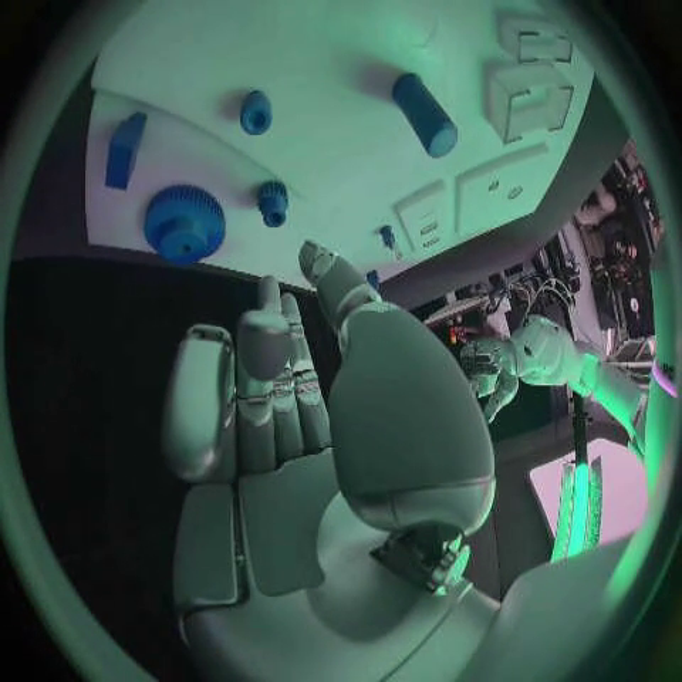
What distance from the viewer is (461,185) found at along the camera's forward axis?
0.446 feet

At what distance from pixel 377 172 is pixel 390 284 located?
271 mm

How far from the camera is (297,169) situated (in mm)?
98

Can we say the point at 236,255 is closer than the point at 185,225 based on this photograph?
No

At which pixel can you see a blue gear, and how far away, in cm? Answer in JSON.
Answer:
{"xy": [185, 222], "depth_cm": 9.1}

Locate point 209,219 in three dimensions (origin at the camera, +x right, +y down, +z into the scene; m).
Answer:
(-0.085, -0.065, 0.102)

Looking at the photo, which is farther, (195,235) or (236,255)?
(236,255)

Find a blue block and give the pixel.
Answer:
[125, 149]

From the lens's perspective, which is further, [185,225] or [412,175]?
[412,175]

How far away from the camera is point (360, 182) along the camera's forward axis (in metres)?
0.12

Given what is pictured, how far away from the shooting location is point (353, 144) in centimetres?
9.1

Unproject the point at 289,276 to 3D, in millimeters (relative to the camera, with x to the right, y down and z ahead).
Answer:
(-60, -65, 234)

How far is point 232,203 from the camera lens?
0.11 m

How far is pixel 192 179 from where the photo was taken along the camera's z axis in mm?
81

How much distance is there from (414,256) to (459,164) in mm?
159

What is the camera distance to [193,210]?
91 millimetres

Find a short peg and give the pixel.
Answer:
(255, 112)

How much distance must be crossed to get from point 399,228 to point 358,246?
5.2 centimetres

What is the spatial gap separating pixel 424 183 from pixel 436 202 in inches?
1.04

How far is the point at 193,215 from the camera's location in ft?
0.30
